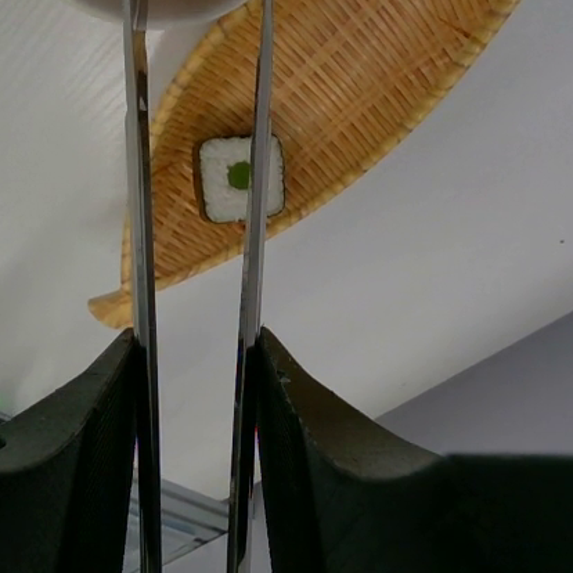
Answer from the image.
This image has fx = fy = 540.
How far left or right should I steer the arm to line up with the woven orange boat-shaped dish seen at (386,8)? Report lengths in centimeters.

That's 8.4 cm to the right.

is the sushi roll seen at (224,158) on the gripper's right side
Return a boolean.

True

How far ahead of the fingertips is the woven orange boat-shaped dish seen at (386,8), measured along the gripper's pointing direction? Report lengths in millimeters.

It's 162 mm.

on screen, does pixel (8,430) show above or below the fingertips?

Pixel (8,430) appears below the fingertips in the picture.

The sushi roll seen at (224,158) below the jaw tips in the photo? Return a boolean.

False.

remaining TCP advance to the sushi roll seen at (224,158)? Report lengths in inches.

Close to 4.8 in.

